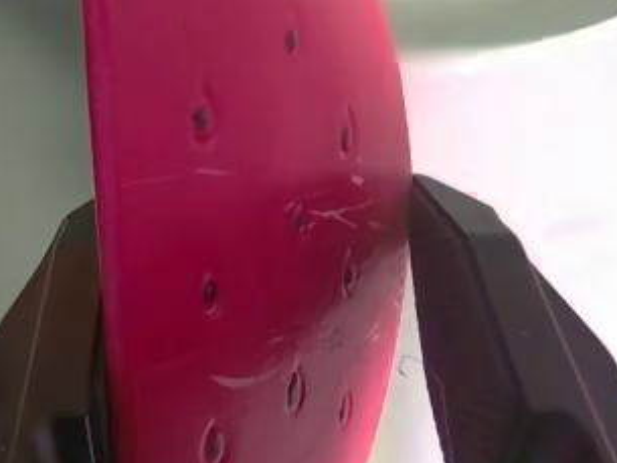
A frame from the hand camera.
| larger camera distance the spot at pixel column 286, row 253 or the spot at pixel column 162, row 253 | the spot at pixel column 286, row 253 |
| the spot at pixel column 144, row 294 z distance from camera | 3.2 inches |
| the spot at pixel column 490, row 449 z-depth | 3.7 inches |
